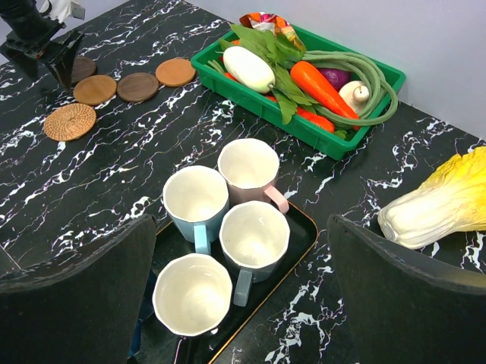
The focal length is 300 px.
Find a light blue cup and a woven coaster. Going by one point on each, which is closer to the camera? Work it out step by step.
Light blue cup: at (194, 193), depth: about 40.1 cm
Woven coaster: at (74, 119), depth: about 58.8 cm
Depths: 40.1 < 58.8
Closer: light blue cup
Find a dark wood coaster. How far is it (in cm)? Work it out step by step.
Pixel: (137, 87)
Edge pixels: (118, 87), (158, 87)
Span in pixels = 158 - 118 = 40 px
Real span: about 8.7 cm
Depth = focal length * real span / span in pixels = 300 * 8.7 / 40 = 65.2 cm
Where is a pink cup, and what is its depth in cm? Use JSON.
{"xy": [248, 164], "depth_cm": 42.4}
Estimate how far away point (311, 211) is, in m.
0.493
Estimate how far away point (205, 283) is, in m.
0.336
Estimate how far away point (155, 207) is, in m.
0.494
